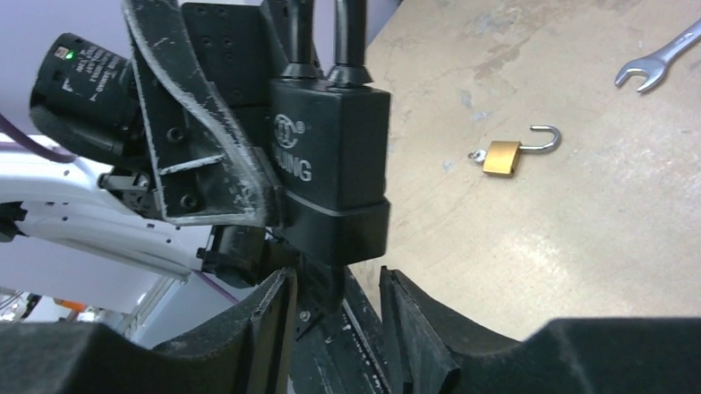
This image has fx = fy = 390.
Turn this photo upside down. Is the gripper then to the left or right of the open brass padlock near (504, 155)?
Right
Relative to the wrench near (664, 61), is the camera's pointing error a rightward one?
No
If this image is rotated 90 degrees clockwise, would the wrench near (664, 61) end up below or above the gripper?
Below
If I pad the canvas so the open brass padlock near (504, 155) ends up centred, which side needs the extra padding, left or right?
Right
If x were measured leftward from the right edge, which of the key near (477, 156) and the image centre would have the higher x, the object or the centre?
The centre
If y coordinates were measured upward from the bottom edge of the photo, which of the wrench near (664, 61) or the key near (477, 156) would have the smaller y?
The key
